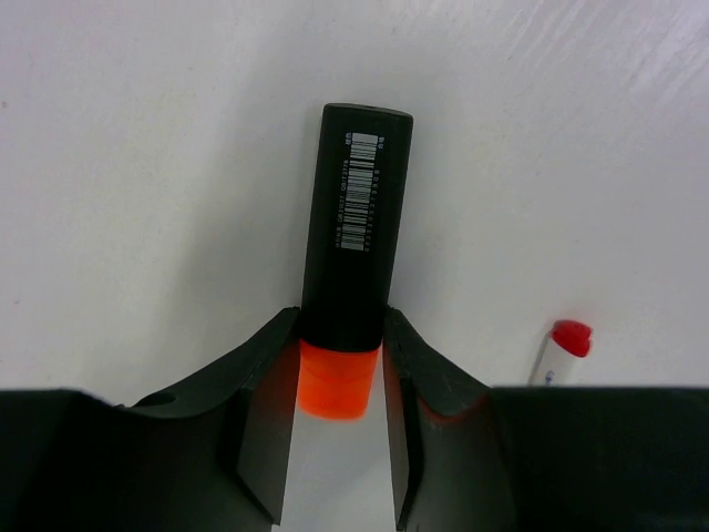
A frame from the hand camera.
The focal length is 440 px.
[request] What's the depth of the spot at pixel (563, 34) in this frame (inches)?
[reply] approx. 4.3in
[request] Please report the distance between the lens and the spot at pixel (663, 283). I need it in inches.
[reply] approx. 5.4in
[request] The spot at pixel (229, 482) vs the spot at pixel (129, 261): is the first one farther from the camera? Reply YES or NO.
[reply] NO
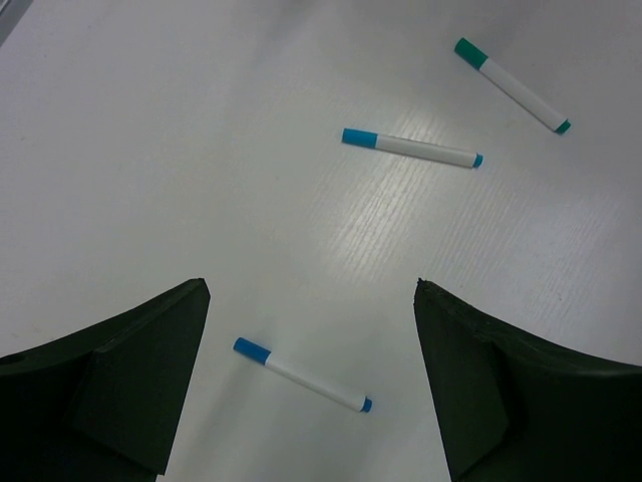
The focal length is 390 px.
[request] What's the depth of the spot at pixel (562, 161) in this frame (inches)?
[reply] approx. 13.3in
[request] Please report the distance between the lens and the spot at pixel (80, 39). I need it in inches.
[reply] approx. 15.0in
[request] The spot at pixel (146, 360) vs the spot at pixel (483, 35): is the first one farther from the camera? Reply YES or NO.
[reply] NO
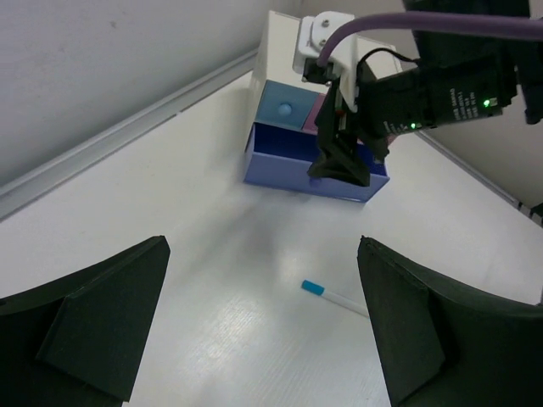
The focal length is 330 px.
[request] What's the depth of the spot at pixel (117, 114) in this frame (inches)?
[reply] approx. 21.8in
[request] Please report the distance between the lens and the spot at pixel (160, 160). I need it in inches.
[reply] approx. 20.4in
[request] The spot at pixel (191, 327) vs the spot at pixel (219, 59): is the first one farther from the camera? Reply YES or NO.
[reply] NO
